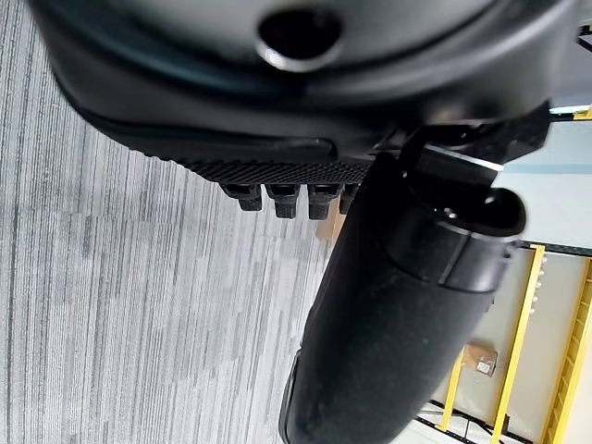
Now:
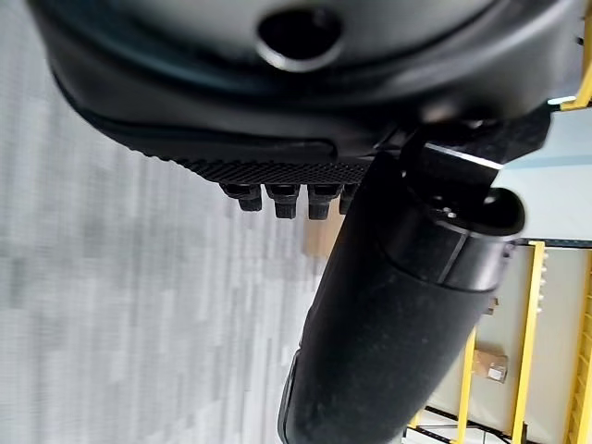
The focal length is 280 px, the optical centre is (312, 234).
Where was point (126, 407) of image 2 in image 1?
[158, 352]
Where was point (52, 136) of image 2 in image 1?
hidden
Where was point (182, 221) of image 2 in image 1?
[217, 192]
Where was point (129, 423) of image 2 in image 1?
[158, 367]
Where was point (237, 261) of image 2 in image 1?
[258, 235]
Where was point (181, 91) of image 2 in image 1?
on the gripper
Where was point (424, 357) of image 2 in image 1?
on the gripper
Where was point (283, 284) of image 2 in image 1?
[296, 263]
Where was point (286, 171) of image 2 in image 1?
on the gripper
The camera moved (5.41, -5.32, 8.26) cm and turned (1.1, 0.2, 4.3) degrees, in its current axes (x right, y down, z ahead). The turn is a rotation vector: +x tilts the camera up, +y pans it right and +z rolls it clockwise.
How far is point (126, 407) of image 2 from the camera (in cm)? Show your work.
Same point in image 1: (158, 352)
Lens distortion: small
With the camera's turn undone = (158, 352) rotated by (-1.1, -0.2, -4.3) degrees = (165, 370)
Parallax in x = 165 - 126 = 39 px
Pixels from centre = 165 - 312 = -147 px
Depth = (focal length * move right - pixels from centre * move ahead) / parallax = (280 * 5.41 - (-147) * 8.26) / 39 = (1514.8 - (-1214.22)) / 39 = 2729.02 / 39 = 70.0 cm
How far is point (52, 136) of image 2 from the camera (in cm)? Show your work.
Same point in image 1: hidden, so can't triangulate
Depth ≈ 49.0 cm
